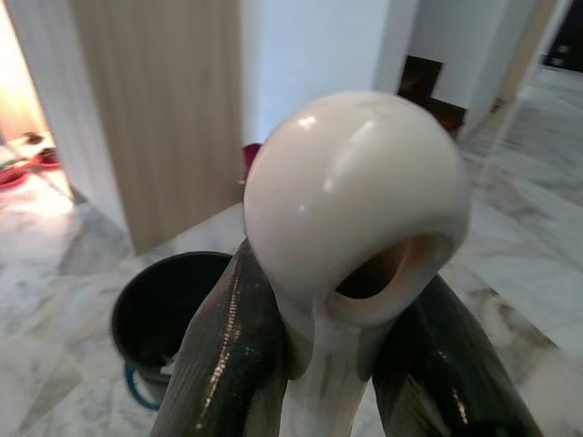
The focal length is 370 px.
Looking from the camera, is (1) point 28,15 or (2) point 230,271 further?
(1) point 28,15

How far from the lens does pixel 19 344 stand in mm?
897

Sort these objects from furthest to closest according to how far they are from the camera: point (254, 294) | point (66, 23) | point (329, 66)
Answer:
point (329, 66) → point (66, 23) → point (254, 294)

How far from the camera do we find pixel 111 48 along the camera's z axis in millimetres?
843

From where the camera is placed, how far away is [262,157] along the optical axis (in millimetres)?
65

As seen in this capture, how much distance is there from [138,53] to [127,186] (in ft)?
1.130

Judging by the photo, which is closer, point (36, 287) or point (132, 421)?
point (132, 421)

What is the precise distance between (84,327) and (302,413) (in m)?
1.033

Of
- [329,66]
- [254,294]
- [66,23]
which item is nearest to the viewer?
[254,294]

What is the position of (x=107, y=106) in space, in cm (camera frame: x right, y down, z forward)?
(-44.8, -26.7, 88.2)

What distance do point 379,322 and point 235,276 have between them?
28 millimetres

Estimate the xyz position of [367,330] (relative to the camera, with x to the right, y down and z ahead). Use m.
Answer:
(0.012, 0.019, 0.061)

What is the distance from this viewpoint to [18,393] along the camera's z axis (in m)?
0.826

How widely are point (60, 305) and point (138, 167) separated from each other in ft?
1.377

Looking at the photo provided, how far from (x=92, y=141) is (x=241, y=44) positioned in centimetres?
50.8

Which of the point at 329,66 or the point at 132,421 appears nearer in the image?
the point at 132,421

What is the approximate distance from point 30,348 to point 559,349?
1.358 m

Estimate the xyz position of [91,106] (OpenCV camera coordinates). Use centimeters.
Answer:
(-48.4, -26.6, 87.7)

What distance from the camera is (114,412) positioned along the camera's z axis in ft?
2.666

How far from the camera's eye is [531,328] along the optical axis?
1.051 m

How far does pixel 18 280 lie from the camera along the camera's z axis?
103.6cm

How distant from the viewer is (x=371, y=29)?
33.66 inches

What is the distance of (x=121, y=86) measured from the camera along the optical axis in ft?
2.911
